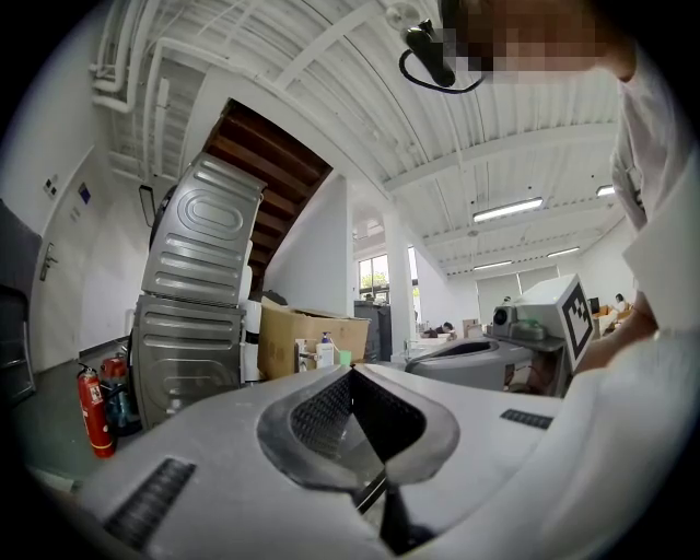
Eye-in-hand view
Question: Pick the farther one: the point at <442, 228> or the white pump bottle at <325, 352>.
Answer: point at <442, 228>

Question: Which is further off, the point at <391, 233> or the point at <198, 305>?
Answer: point at <391, 233>

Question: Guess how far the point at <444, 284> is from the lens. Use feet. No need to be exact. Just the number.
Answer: 18

